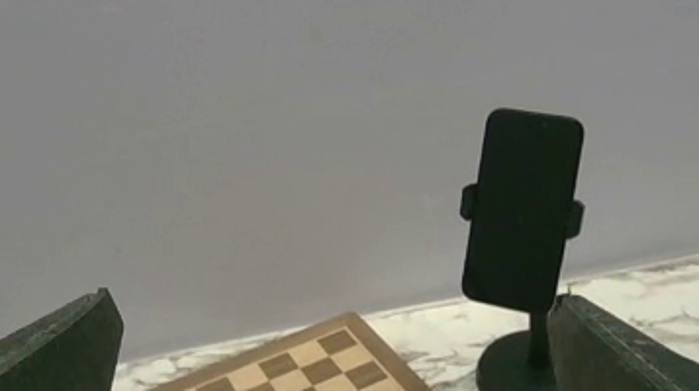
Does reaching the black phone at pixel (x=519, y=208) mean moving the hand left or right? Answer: right
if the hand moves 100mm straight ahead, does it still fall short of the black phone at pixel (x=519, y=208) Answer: Yep
